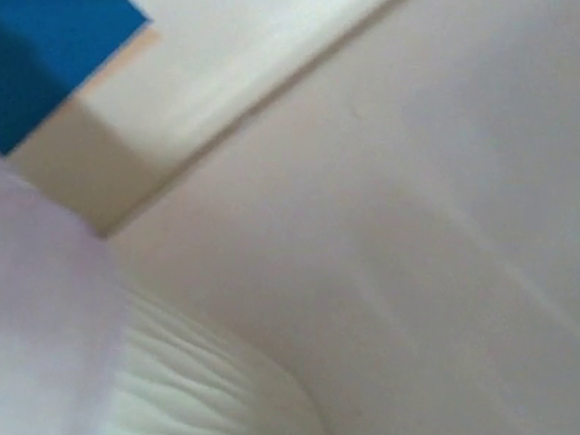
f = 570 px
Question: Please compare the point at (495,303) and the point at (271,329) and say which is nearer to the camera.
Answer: The point at (495,303)

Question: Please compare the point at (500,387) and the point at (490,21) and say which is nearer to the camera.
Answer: The point at (500,387)

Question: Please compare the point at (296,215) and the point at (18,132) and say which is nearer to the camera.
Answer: The point at (296,215)

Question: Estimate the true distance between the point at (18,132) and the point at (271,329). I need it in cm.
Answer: Approx. 33.2 cm

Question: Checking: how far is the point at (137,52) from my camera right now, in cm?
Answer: Approx. 53.3 cm

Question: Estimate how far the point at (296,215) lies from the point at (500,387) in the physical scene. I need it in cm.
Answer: Approx. 21.5 cm

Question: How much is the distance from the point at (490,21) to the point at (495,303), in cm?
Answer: Approx. 23.6 cm

